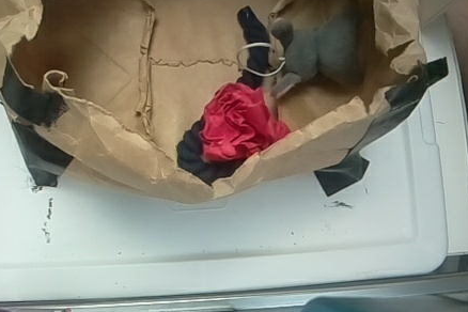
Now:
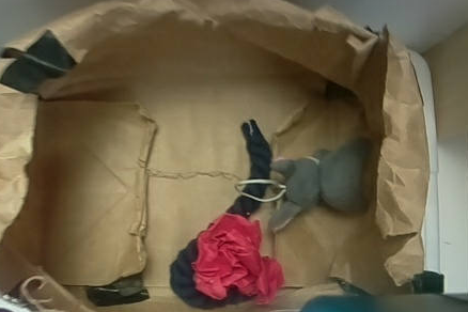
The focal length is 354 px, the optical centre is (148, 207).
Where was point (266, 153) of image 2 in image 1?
[263, 34]
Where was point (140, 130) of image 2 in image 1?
[141, 20]
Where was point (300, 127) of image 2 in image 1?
[293, 12]
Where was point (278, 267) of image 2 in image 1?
[284, 126]
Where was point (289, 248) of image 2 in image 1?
[292, 120]
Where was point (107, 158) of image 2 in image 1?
[109, 49]
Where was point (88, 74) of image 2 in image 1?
out of view
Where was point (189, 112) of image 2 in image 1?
[187, 5]
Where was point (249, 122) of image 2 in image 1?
[245, 8]
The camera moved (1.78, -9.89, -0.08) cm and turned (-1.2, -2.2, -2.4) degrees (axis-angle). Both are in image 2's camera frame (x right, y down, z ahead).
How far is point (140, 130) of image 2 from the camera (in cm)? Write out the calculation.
In image 1: (141, 20)
Lens distortion: small
With the camera's turn undone = (141, 20) rotated by (1.2, 2.2, 2.4) degrees = (163, 10)
Disparity in y = 10 - 130 = -120 px
Pixels from centre = 10 - 207 = -197 px
Depth = (focal length * move down - pixels from centre * move ahead) / disparity = (354 * (-9.89) - (-197) * (-0.08)) / (-120) = (-3501.06 - 15.76) / (-120) = -3516.82 / (-120) = 29.3 cm
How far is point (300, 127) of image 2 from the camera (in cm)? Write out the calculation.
In image 1: (293, 12)
Lens distortion: too large to triangulate
Depth by eye: about 27.4 cm
